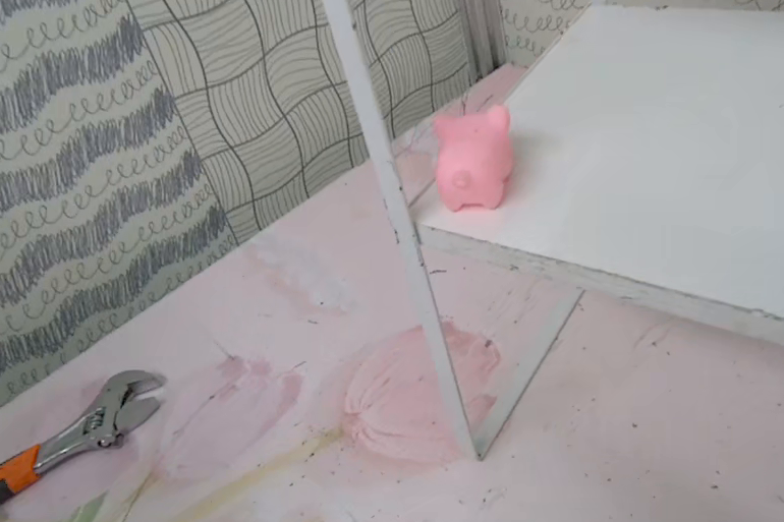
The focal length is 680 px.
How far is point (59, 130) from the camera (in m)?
0.516
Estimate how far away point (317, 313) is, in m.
0.514
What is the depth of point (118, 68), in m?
0.528
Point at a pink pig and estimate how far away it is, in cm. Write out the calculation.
Location: (474, 136)
Edges: (470, 114), (477, 205)
Span in pixels = √((477 − 470)² + (205 − 114)²) = 91 px
Physical span ≈ 3.6 cm
Distance = focal length × physical span ÷ span in pixels = 680 × 3.6 ÷ 91 = 26.9 cm
